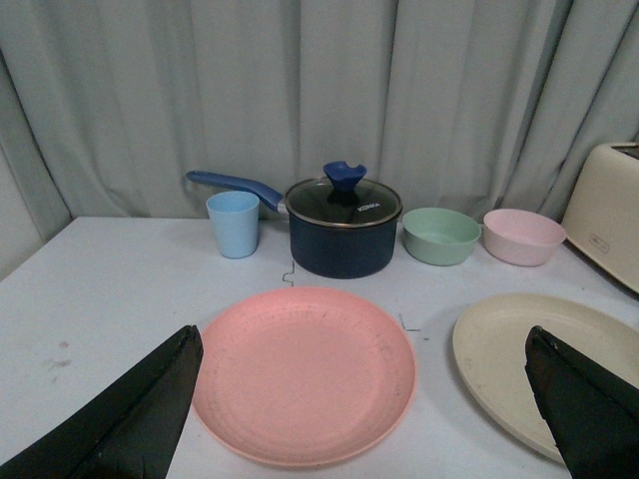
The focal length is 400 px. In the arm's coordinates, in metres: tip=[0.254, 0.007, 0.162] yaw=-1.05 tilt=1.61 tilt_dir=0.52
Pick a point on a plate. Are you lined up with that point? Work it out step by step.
Plate: pixel (307, 378)
Going straight down, the gripper lands: below the picture
Error right in the picture ≈ -0.013 m
Error up in the picture ≈ 0.221 m
Picture right, in the arm's axes = (cos(yaw), sin(yaw)) = (cos(-1.05), sin(-1.05)) = (0.498, -0.867)
Picture up, in the arm's axes = (-sin(yaw), cos(yaw)) = (0.867, 0.498)
Move = error right · picture right + error up · picture up = -0.013 · (0.498, -0.867) + 0.221 · (0.867, 0.498) = (0.185, 0.121) m
Target = tip + move = (0.254, 0.007) + (0.185, 0.121) = (0.439, 0.128) m
Length of the move = √(0.185² + 0.121²) = 0.221 m
Lined up (within 0.02 m)? 0.221 ≥ 0.02, so no
